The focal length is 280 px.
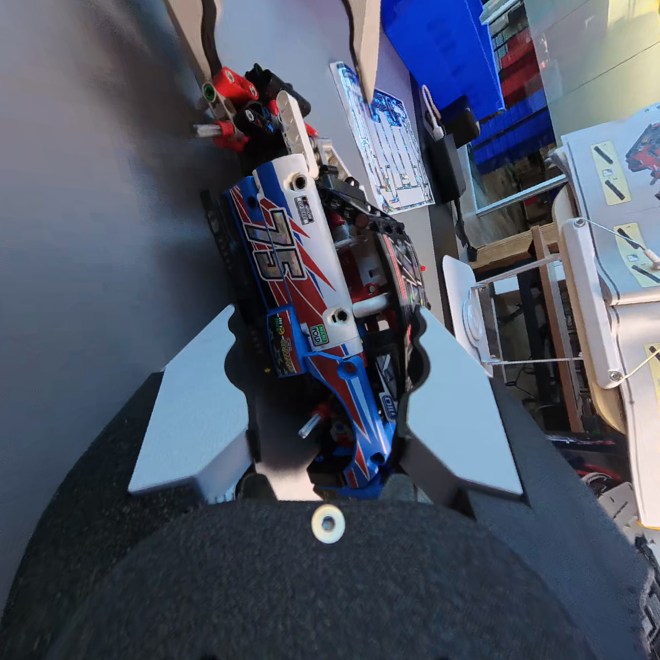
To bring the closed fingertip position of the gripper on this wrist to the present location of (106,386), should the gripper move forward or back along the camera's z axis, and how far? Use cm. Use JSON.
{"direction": "back", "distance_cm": 3.6}

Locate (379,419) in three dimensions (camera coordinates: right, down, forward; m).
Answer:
(0.024, 0.043, 0.134)

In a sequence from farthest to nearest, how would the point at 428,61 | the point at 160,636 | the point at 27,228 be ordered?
the point at 428,61 > the point at 27,228 > the point at 160,636

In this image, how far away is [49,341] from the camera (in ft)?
0.349

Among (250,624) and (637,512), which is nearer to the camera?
(250,624)

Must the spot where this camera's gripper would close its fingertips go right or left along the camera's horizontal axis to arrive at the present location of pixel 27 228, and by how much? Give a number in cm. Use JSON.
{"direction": "left", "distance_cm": 11.7}

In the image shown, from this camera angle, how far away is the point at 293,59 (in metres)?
0.247

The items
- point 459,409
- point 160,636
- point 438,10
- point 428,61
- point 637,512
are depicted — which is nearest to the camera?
point 160,636

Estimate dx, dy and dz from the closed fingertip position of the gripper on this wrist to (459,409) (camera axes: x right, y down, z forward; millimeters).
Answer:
(36, 36, -76)

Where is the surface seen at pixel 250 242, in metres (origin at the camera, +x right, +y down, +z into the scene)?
(-0.038, -0.042, 0.134)

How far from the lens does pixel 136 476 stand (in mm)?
60

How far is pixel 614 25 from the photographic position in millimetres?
3024

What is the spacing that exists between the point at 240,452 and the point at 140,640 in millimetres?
34

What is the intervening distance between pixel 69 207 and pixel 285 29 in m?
0.259

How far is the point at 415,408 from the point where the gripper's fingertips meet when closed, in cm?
8.7

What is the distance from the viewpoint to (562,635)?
38mm

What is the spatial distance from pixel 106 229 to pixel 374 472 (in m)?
0.168

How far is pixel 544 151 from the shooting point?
171.27 inches

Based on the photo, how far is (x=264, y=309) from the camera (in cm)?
14.2

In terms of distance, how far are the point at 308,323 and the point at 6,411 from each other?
112 millimetres

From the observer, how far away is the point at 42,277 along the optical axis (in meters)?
0.108

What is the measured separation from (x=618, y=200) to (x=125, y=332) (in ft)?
1.719

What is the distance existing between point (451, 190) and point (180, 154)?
466 mm

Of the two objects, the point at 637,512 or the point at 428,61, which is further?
the point at 428,61

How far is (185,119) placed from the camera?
16.2 centimetres

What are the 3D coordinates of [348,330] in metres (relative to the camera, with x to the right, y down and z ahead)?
(0.009, 0.000, 0.128)

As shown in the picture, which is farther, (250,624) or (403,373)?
(403,373)
